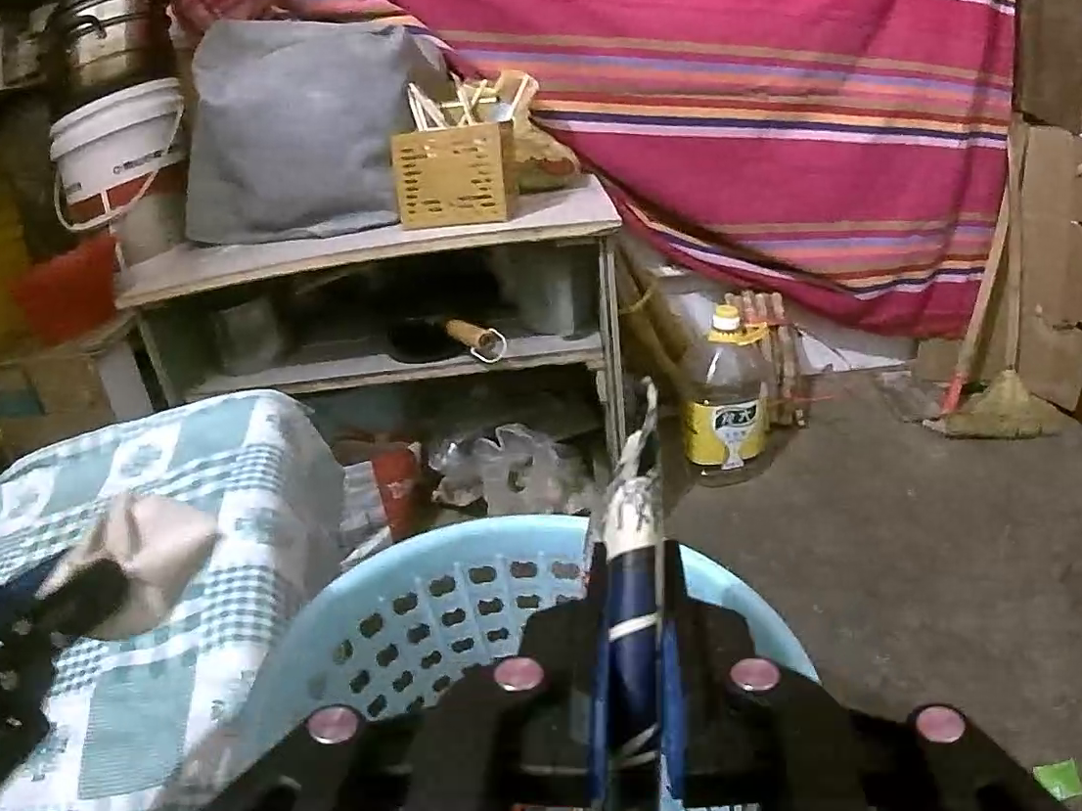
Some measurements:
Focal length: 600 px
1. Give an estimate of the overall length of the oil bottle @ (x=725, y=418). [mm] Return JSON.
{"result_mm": 331}
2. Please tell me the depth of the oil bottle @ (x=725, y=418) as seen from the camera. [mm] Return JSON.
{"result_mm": 1057}
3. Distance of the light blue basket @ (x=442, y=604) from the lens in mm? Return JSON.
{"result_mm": 308}
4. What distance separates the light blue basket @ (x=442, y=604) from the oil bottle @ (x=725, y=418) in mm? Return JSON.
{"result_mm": 800}
